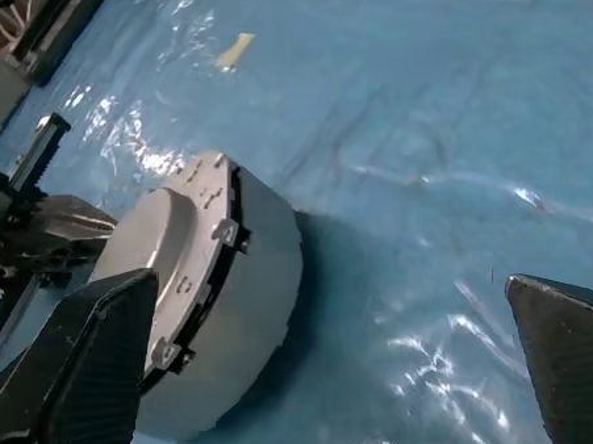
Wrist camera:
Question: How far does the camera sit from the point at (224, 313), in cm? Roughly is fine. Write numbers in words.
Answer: Fourteen centimetres

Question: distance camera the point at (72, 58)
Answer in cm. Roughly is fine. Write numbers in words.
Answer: Sixty-eight centimetres

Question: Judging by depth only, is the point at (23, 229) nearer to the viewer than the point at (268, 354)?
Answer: No

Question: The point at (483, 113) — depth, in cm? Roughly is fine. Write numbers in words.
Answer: Seventeen centimetres

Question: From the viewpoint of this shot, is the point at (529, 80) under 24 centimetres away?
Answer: Yes

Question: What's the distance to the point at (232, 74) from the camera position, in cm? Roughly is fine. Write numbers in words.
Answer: Thirty-two centimetres

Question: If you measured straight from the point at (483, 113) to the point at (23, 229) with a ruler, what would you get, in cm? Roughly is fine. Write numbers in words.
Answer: Twenty centimetres

